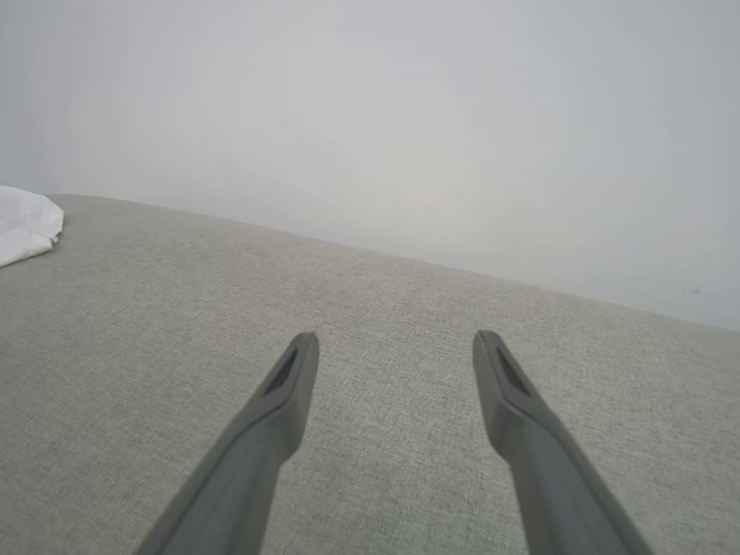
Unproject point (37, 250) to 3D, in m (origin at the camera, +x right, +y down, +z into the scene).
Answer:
(-0.302, -0.024, 0.354)

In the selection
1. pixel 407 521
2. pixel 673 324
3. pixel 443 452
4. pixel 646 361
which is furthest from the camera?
pixel 673 324

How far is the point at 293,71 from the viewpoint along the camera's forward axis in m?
0.46

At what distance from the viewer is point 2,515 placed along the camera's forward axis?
0.17 meters

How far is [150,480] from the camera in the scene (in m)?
0.18

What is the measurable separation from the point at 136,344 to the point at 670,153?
1.635 feet

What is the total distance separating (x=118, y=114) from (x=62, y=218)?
277 mm

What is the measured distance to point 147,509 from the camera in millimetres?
169

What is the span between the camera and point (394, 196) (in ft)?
1.65

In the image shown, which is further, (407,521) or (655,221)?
(655,221)

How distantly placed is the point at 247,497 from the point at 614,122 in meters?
0.45

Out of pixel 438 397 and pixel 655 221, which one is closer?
pixel 438 397

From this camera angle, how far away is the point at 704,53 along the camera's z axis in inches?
12.66

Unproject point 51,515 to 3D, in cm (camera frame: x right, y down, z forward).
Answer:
(-13.9, 10.4, 16.7)

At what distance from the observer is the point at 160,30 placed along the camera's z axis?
0.49m

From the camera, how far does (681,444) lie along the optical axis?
19.5 centimetres

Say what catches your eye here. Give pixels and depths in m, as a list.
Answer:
- pale wall [388, 115]: 0.451 m

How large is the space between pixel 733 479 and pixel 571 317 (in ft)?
0.46
